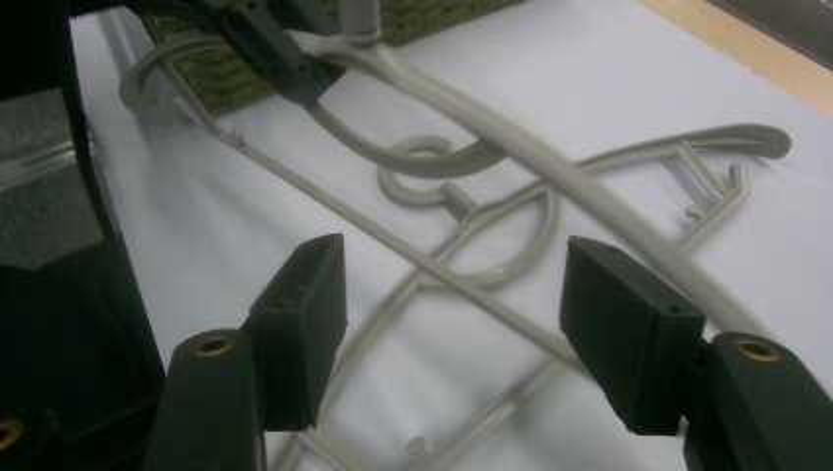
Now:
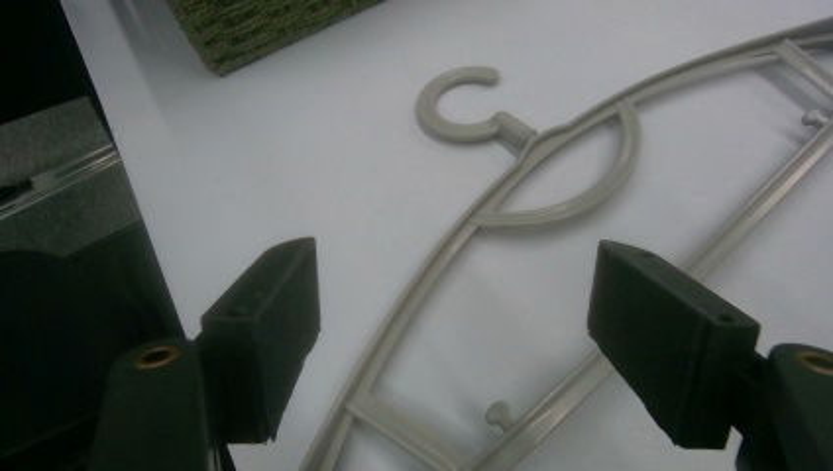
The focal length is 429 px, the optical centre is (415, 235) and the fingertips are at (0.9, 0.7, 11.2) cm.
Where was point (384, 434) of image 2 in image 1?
[325, 459]
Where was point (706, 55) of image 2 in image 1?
[621, 147]
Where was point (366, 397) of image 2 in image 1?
[314, 427]
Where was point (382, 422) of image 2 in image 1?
[325, 449]
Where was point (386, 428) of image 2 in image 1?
[327, 454]
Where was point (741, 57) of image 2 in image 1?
[648, 151]
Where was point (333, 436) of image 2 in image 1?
[284, 459]
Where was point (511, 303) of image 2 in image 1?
[441, 351]
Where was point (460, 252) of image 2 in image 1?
[403, 305]
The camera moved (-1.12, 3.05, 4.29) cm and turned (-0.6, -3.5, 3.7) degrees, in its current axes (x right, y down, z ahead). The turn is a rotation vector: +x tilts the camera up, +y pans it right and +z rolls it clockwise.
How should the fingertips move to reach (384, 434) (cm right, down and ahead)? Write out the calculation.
In image 1: (325, 459)
Lens distortion: small
Corrected for the turn = (325, 459) rotated by (0.6, 3.5, -3.7) degrees = (367, 456)
Shift in y = 456 - 434 = 22 px
Pixels from centre = 456 - 235 = 221 px
Depth = (focal length · move down - pixels from centre · move ahead) / shift = (429 · 3.05 - 221 · 4.29) / 22 = (1308.45 - 948.09) / 22 = 360.36 / 22 = 16.4 cm
Right of the camera = (x - centre x) · depth / focal length = (384 - 415) · 16.4 / 429 = -1.2 cm
Down from the camera = (y - centre y) · depth / focal length = (434 - 235) · 16.4 / 429 = 7.6 cm
Offset = (right, down, depth) - fingertips = (-1.2, 7.6, 16.4) - (0.9, 0.7, 11.2) = (-2.1, 6.9, 5.2) cm
Between the fingers? no
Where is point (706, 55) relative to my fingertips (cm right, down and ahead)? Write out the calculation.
In image 1: (621, 147)
Lens distortion: small
Corrected for the turn = (621, 147) rotated by (0.6, 3.5, -3.7) degrees = (648, 125)
Shift in y = 125 - 55 = 70 px
Pixels from centre = 125 - 235 = -110 px
Depth = (focal length · move down - pixels from centre · move ahead) / shift = (429 · 3.05 - (-110) · 4.29) / 70 = (1308.45 - (-471.9)) / 70 = 1780.35 / 70 = 25.4 cm
Right of the camera ≈ 17.4 cm
Down from the camera ≈ -10.8 cm
Offset = (right, down, depth) - fingertips = (17.4, -10.8, 25.4) - (0.9, 0.7, 11.2) = (16.5, -11.5, 14.2) cm
Between the fingers? no
